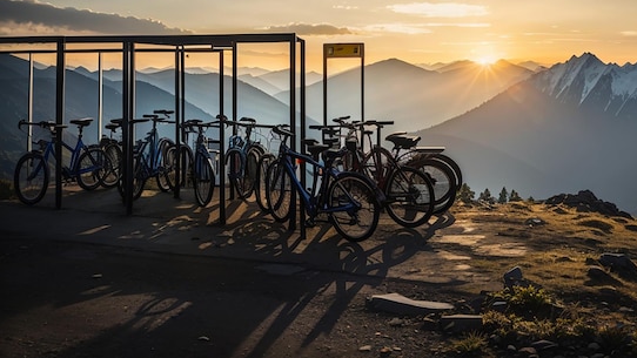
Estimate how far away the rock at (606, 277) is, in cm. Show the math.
Edge pixels: (589, 267), (618, 285)
Physical span ≈ 37.7 cm
Span in the image = sqrt((618 - 589)^2 + (285 - 267)^2) = 34 px
Focal length ≈ 660 px
Distance from the camera = focal length * physical span / span in the image = 660 * 37.7 / 34 = 731.8 cm
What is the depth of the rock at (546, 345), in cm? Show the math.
Edge pixels: (531, 346), (557, 343)
Physical span ≈ 21.1 cm
Span in the image = sqrt((557 - 531)^2 + (346 - 343)^2) = 26 px
Distance from the camera = focal length * physical span / span in the image = 660 * 21.1 / 26 = 535.6 cm
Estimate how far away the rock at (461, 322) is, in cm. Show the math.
Edge pixels: (439, 322), (483, 322)
Physical span ≈ 39.1 cm
Span in the image = 483 - 439 = 44 px
Distance from the camera = focal length * physical span / span in the image = 660 * 39.1 / 44 = 586.5 cm
